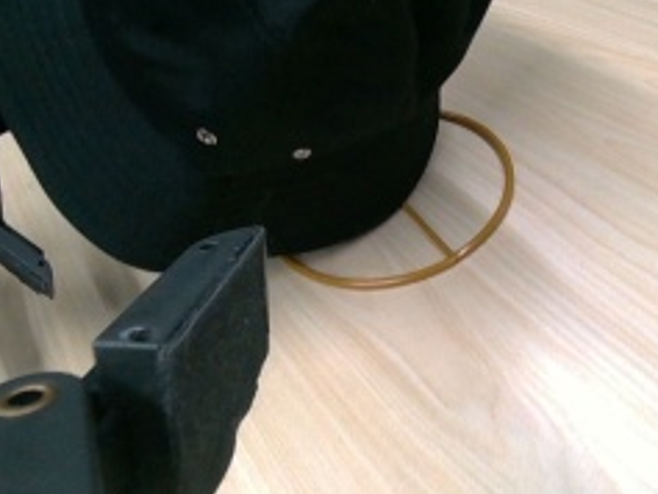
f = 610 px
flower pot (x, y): No flower pot visible
